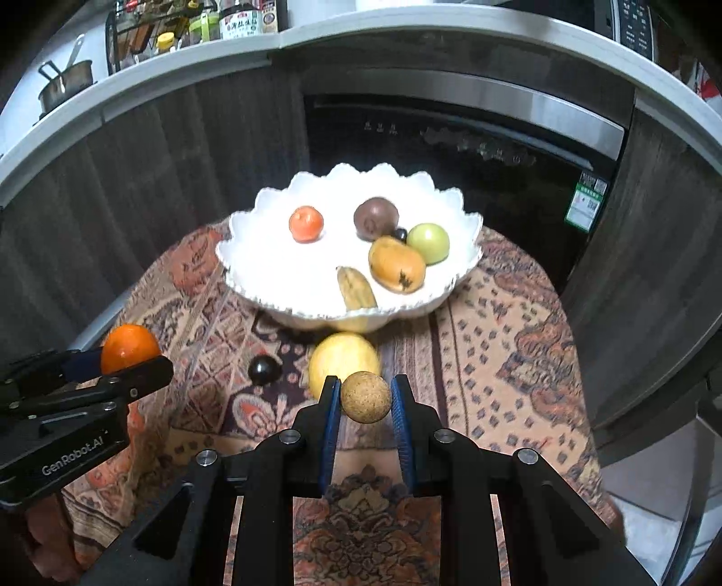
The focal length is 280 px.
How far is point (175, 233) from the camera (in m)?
0.447
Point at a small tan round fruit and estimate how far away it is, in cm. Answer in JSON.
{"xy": [365, 397], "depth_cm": 10.6}
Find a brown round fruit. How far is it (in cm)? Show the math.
Position in the image: (375, 217)
Opposite edges: (354, 224), (398, 212)
Size in pixels = sqrt((398 - 354)^2 + (224 - 212)^2) = 46 px
Real size ≈ 5.5 cm
Distance from the camera = focal length * real size / size in pixels = 280 * 5.5 / 46 = 33.5 cm
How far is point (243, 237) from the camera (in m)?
0.302
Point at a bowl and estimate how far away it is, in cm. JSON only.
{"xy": [253, 225], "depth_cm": 32.1}
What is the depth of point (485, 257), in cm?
33.2
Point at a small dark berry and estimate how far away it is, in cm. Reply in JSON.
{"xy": [400, 233], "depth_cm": 31.9}
